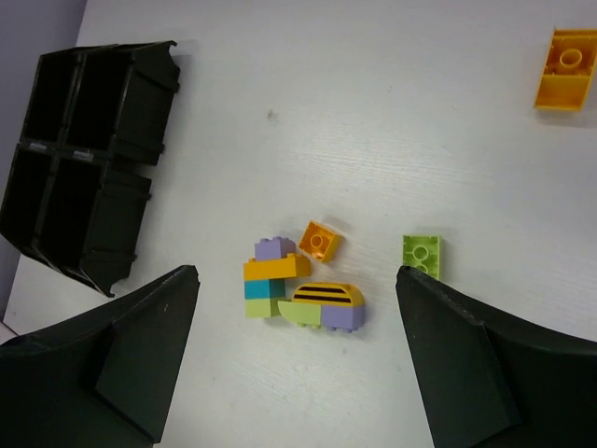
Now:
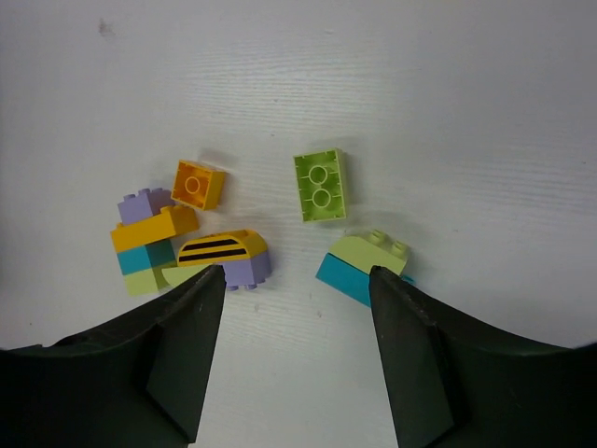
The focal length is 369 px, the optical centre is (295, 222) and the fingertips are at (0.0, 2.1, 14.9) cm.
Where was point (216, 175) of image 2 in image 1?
[336, 237]
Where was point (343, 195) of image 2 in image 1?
[438, 273]
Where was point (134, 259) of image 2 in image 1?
[257, 289]
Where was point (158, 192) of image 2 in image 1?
[285, 241]
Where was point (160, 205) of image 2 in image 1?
[287, 251]
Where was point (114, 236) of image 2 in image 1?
[245, 267]
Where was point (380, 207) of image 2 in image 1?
[466, 289]
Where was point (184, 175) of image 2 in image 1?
[311, 232]
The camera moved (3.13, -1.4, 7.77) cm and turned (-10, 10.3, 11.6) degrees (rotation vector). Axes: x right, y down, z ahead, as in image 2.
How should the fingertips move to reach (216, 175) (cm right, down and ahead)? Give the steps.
Match in image 1: (336, 237)
Lens distortion: small
With the camera's turn undone = (336, 237) rotated by (10, -10.3, -11.6) degrees = (265, 171)
Parallax in x = 265 − 216 = 49 px
Pixels from centre = 265 − 295 = -30 px
Depth = (focal length × move right − pixels from centre × move ahead) ÷ parallax = (369 × 3.13 − (-30) × 7.77) ÷ 49 = (1154.97 − (-233.1)) ÷ 49 = 1388.07 ÷ 49 = 28.3 cm
Right of the camera = (x − centre x) × depth ÷ focal length = (216 − 295) × 28.3 ÷ 369 = -6.1 cm
Down from the camera = (y − centre y) × depth ÷ focal length = (175 − 222) × 28.3 ÷ 369 = -3.6 cm
Offset = (right, down, depth) − fingertips = (-6.1, -3.6, 28.3) − (0.0, 2.1, 14.9) = (-6.1, -5.7, 13.4) cm
Between the fingers? no
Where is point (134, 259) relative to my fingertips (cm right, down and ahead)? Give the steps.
Match in image 1: (257, 289)
Lens distortion: small
With the camera's turn undone = (257, 289) rotated by (10, -10.3, -11.6) degrees = (198, 238)
Parallax in x = 198 − 134 = 64 px
Pixels from centre = 198 − 295 = -97 px
Depth = (focal length × move right − pixels from centre × move ahead) ÷ parallax = (369 × 3.13 − (-97) × 7.77) ÷ 64 = (1154.97 − (-753.69)) ÷ 64 = 1908.66 ÷ 64 = 29.8 cm
Right of the camera = (x − centre x) × depth ÷ focal length = (134 − 295) × 29.8 ÷ 369 = -13.0 cm
Down from the camera = (y − centre y) × depth ÷ focal length = (259 − 222) × 29.8 ÷ 369 = 3.0 cm
Offset = (right, down, depth) − fingertips = (-13.0, 3.0, 29.8) − (0.0, 2.1, 14.9) = (-13.0, 0.9, 14.9) cm
Between the fingers? no
